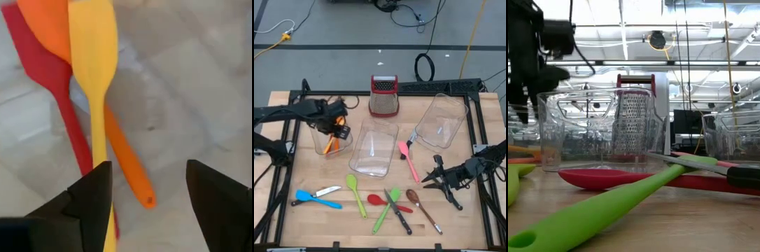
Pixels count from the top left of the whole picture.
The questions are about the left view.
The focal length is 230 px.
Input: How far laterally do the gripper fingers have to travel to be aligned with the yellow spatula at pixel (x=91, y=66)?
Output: 33 millimetres to the left, approximately.
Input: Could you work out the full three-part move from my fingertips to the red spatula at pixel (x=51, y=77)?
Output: It's 67 millimetres to the left, 33 millimetres up and 78 millimetres forward.
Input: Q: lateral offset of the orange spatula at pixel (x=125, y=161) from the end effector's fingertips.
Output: Roughly 12 millimetres to the left.
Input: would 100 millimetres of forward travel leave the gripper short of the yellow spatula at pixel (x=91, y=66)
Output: No
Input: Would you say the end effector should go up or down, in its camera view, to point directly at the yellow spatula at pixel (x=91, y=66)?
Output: The gripper should go up.
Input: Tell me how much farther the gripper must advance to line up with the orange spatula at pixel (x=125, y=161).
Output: Approx. 72 millimetres.
